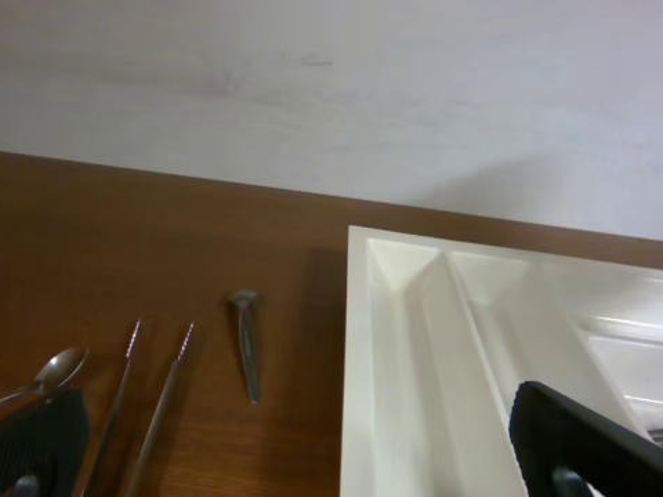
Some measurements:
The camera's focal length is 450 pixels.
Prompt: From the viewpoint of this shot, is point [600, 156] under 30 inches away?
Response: Yes.

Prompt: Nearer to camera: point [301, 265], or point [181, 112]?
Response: Point [301, 265].

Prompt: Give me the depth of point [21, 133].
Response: Around 23.1 inches.

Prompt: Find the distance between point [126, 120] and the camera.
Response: Around 22.7 inches.

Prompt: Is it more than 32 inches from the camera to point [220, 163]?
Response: No.

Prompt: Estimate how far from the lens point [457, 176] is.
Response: Around 23.9 inches.

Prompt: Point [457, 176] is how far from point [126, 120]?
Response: Around 17.6 inches.

